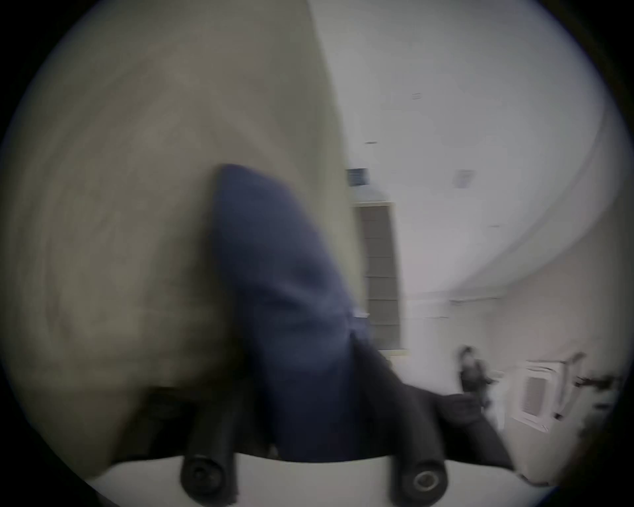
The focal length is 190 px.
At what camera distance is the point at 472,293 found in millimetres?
2924

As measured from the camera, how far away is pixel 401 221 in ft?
5.998

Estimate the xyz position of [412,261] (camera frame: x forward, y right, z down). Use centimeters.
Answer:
(270.7, 149.0, 11.3)

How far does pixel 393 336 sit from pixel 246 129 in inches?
49.51

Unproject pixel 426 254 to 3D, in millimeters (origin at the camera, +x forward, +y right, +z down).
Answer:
(2445, 1592, 4)

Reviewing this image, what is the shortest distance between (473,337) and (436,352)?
0.877 m

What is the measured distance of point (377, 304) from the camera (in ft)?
3.833

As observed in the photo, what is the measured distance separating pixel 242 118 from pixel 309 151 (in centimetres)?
16.1

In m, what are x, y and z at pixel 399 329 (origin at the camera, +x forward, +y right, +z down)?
(1.076, 0.529, 0.484)

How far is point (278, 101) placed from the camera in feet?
0.404

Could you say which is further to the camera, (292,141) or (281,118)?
(292,141)

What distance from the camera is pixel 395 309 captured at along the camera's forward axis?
3.724 feet

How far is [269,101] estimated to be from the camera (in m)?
0.109

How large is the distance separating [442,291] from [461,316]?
67.0 cm

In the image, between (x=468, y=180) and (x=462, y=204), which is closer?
(x=468, y=180)

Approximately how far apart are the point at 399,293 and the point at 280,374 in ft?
4.151

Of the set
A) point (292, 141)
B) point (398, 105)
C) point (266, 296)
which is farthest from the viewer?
point (398, 105)

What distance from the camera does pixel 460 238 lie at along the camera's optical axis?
1.961m

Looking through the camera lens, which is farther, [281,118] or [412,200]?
[412,200]

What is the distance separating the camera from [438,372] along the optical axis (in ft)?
8.002

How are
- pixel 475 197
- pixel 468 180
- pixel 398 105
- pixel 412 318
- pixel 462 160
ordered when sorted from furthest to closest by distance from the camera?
pixel 412 318 → pixel 475 197 → pixel 468 180 → pixel 462 160 → pixel 398 105

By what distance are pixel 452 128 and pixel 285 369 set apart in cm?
141.7

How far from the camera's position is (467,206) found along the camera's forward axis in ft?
4.712
